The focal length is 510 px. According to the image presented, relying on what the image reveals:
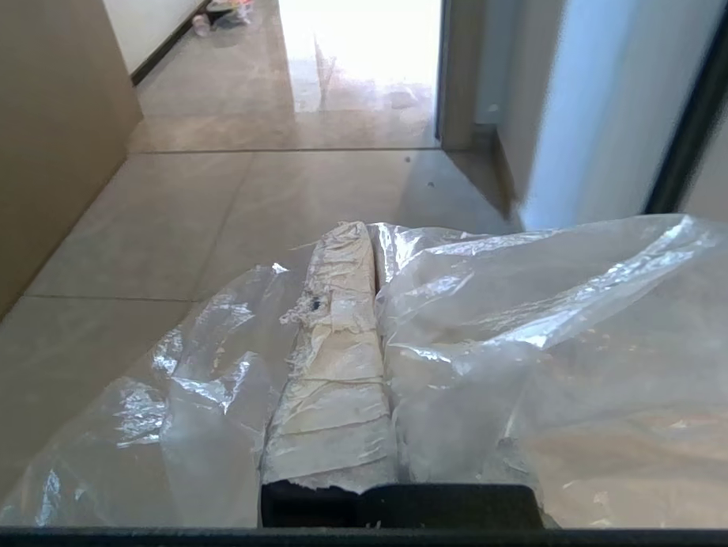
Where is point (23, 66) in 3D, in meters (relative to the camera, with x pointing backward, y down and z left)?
(-1.081, -0.461, 0.762)

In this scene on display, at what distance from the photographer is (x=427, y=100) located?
1.70 metres

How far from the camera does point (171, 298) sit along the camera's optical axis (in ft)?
3.49

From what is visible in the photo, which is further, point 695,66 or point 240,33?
point 240,33

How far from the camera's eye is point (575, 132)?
0.81m

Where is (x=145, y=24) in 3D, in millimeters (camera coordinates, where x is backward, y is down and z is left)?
(-1995, -1006, 887)

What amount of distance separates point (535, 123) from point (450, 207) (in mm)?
298

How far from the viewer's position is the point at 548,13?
943mm

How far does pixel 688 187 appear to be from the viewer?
719 mm

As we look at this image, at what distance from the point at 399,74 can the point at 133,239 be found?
1.13 metres

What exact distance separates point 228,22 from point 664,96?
2.19 m

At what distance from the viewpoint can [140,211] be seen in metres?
1.30

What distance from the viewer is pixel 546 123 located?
0.95 meters

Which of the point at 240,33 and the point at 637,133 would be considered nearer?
the point at 637,133

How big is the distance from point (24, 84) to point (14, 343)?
577 millimetres

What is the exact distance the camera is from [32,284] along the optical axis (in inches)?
43.80

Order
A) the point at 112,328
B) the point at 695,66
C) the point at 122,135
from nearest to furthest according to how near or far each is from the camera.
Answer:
the point at 695,66 < the point at 112,328 < the point at 122,135
